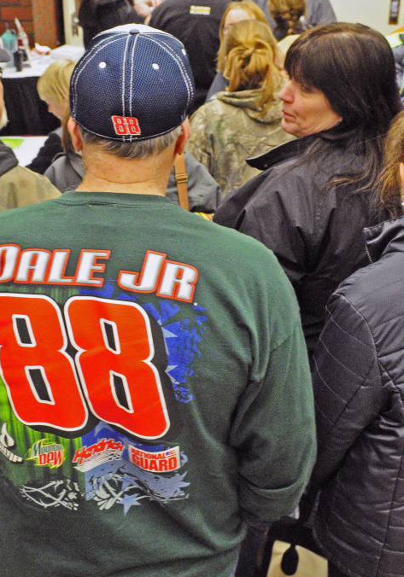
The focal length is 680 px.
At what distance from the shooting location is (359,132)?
5.01 ft

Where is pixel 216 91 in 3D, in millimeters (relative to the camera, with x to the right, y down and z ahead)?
(63, -855, 2891)

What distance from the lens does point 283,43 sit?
306cm

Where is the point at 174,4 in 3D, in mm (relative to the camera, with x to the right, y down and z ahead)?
(-147, -1517, 3527)

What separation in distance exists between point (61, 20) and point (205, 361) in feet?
20.5

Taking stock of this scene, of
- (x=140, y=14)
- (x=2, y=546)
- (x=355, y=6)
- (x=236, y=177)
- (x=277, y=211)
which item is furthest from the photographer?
(x=355, y=6)

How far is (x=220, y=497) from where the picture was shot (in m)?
1.05

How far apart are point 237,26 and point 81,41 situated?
4.62 meters

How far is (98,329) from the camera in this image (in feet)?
3.01

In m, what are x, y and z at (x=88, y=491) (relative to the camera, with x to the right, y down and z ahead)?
(-0.16, 0.28, 0.98)

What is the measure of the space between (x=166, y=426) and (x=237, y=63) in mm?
1752

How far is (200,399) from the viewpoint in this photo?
3.10 ft

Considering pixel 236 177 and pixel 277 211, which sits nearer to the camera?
pixel 277 211

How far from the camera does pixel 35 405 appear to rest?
968 mm

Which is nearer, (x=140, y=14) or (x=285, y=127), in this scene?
(x=285, y=127)

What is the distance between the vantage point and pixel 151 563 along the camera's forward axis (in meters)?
1.01

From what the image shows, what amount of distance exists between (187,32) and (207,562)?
9.69ft

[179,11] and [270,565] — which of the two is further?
[179,11]

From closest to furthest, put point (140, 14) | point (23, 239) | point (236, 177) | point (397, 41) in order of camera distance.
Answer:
point (23, 239)
point (236, 177)
point (397, 41)
point (140, 14)

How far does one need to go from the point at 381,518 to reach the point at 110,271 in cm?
66

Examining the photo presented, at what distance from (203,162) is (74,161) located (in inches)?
22.5

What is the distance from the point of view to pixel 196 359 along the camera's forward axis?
3.01ft

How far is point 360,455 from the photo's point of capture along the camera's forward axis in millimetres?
1201
